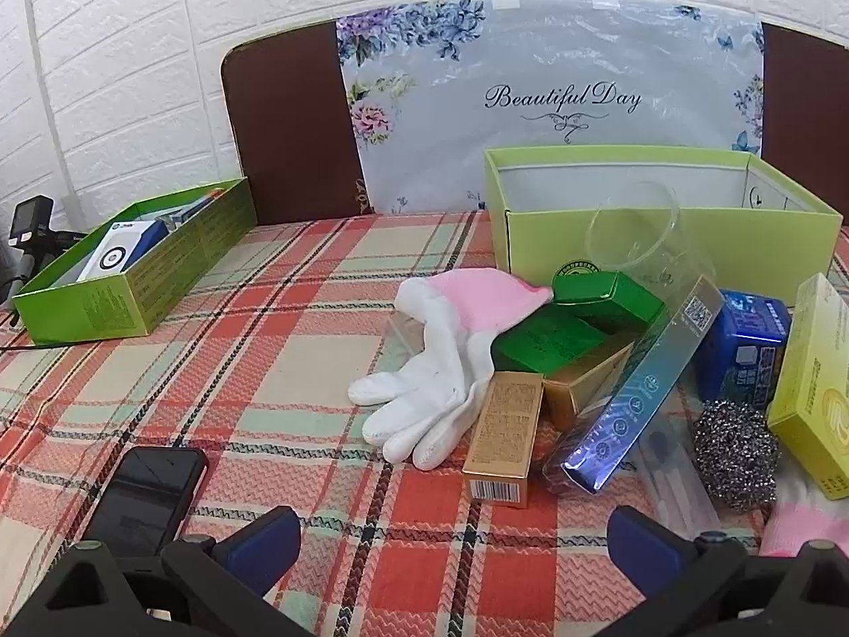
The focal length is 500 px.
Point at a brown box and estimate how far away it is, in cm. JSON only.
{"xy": [501, 442], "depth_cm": 24.3}
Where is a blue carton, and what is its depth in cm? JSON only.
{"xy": [740, 354], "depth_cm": 24.5}
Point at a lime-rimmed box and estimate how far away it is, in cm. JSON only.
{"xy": [118, 305], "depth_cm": 39.1}
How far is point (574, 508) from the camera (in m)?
0.233
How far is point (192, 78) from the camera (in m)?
0.499
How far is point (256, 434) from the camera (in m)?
0.297
